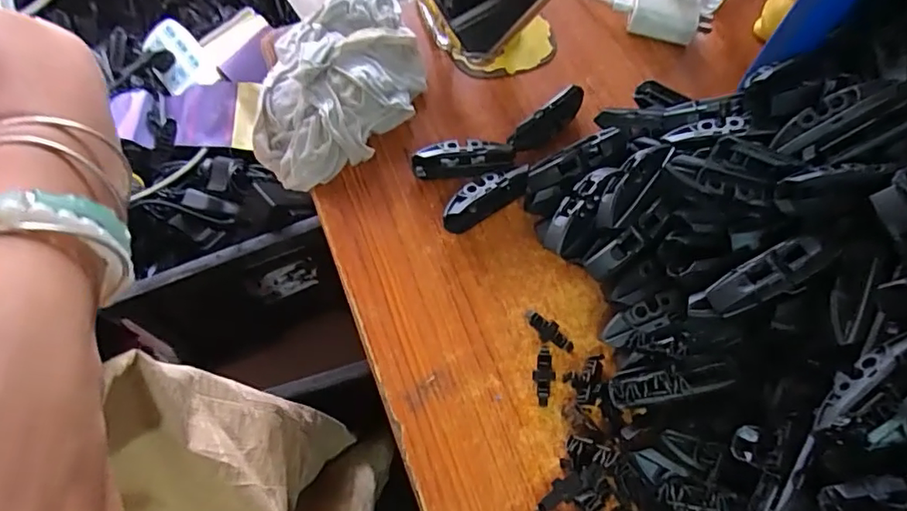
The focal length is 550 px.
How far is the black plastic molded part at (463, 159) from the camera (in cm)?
38.2
